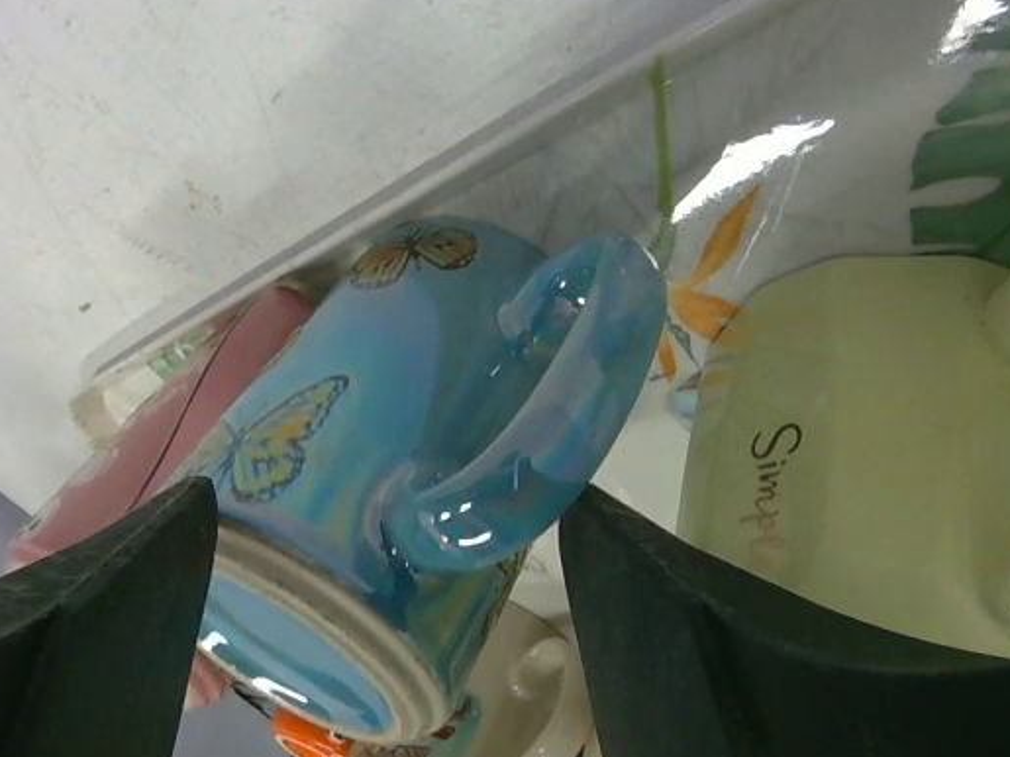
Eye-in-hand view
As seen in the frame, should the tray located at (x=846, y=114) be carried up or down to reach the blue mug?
down

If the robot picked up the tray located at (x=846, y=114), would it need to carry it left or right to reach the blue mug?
left

